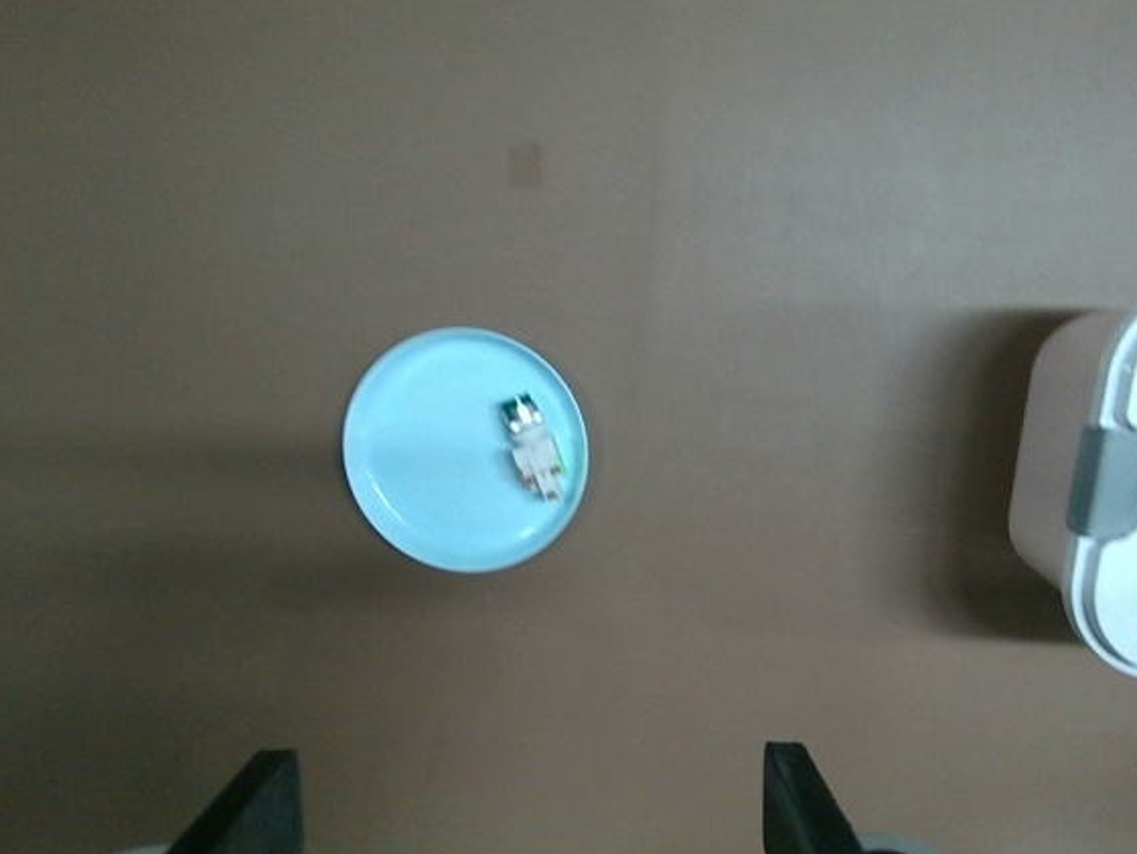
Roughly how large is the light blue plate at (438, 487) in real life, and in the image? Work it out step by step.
Real size ≈ 18.4 cm
Edge pixels: (343, 450), (586, 450)
Apparent size = 586 - 343 = 243 px
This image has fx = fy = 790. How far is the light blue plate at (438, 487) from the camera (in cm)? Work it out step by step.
Distance from the camera = focal length * real size / apparent size = 790 * 18.4 / 243 = 59.8 cm
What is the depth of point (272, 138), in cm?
56.4
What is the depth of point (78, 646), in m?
0.65
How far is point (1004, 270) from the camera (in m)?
0.56
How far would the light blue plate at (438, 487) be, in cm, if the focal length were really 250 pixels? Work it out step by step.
Distance from the camera = focal length * real size / apparent size = 250 * 18.4 / 243 = 18.9 cm
